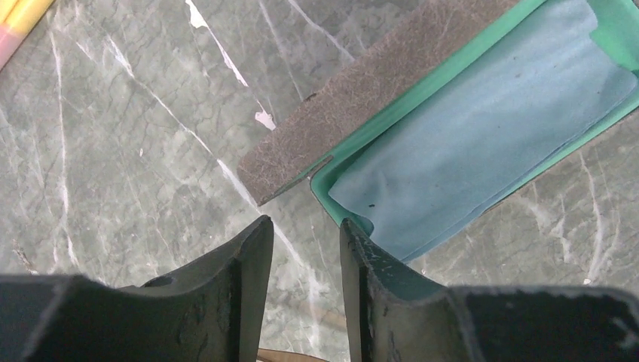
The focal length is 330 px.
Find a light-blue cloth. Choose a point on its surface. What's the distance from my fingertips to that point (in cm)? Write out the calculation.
Where the fingertips would meet: pixel (305, 221), depth: about 14.9 cm
Light-blue cloth: pixel (440, 167), depth: about 16.9 cm
Forward = object depth - fingertip depth = 16.9 - 14.9 = 2.0 cm
Right of the fingertips: about 6.9 cm
Down from the fingertips: about -2.5 cm
Straight-line distance = sqrt(forward^2 + right^2 + down^2) = sqrt(2.0^2 + 6.9^2 + (-2.5)^2) = 7.6 cm
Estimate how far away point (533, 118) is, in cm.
15.7
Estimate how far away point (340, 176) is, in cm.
17.1
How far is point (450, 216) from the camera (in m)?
0.161
